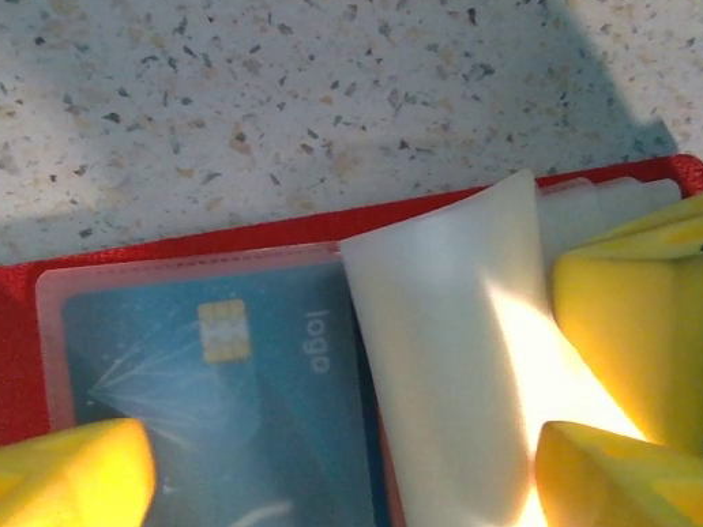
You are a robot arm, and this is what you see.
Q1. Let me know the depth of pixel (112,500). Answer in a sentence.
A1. The depth is 7.8 centimetres.

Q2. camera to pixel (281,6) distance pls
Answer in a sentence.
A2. It's 10.2 centimetres away.

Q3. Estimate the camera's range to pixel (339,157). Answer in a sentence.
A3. It's about 10.5 centimetres away.

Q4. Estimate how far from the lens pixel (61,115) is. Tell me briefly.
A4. Approximately 9.2 centimetres.

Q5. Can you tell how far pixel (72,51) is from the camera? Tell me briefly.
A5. Roughly 9.3 centimetres.

